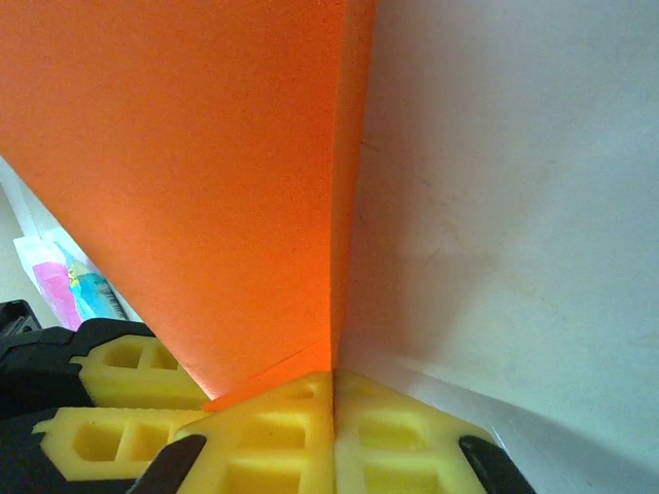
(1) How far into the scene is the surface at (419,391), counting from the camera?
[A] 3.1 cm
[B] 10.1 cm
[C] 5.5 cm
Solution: [B]
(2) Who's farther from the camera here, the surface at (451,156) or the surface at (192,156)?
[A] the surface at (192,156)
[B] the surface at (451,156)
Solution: [A]
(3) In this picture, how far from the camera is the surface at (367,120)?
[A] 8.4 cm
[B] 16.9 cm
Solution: [A]
